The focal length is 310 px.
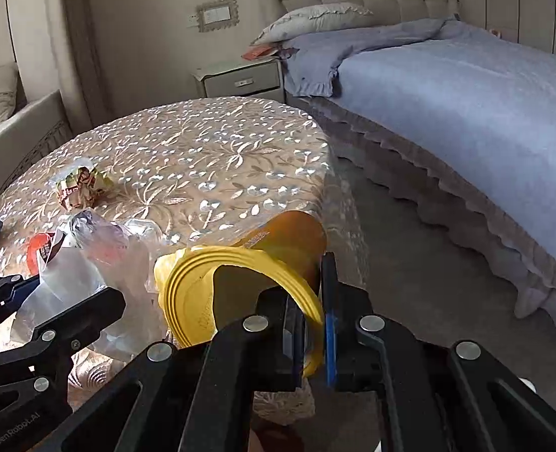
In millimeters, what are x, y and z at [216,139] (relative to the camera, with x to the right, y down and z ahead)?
(-106, -143, 502)

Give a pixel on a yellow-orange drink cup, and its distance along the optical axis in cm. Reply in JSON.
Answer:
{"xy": [265, 272], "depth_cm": 8.5}

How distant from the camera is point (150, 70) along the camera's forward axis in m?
1.641

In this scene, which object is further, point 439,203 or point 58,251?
point 439,203

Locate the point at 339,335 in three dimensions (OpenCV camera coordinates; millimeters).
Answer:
(15, 29, 75)

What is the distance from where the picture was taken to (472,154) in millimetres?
668

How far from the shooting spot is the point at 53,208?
41.7 cm

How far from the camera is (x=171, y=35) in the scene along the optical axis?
5.132 feet

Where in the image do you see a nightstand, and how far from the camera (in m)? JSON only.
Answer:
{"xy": [240, 79], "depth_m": 1.581}

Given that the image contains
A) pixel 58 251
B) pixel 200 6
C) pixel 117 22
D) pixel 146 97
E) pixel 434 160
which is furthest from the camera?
pixel 146 97

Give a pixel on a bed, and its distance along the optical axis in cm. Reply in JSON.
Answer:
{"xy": [490, 111], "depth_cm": 59.6}

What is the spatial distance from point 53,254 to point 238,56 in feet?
6.592

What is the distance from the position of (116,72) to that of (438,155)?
1824mm

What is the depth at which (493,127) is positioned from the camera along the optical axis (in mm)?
584

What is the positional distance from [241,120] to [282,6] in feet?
5.064

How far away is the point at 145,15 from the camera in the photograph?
1421 mm

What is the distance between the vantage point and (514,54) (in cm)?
109.4

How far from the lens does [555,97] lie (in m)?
0.584

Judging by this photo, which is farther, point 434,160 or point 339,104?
point 339,104

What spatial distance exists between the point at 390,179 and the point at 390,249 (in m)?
0.313
